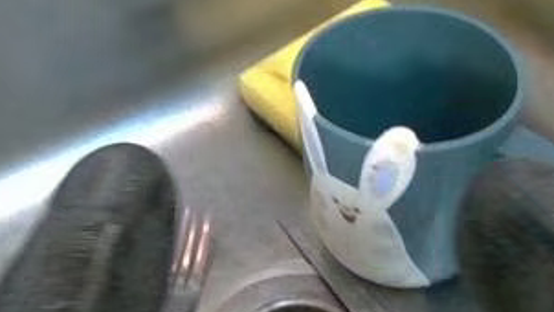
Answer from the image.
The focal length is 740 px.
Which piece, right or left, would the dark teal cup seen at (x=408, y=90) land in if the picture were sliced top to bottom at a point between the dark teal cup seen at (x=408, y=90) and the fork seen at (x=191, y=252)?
Right
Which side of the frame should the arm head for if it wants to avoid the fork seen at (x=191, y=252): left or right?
Right
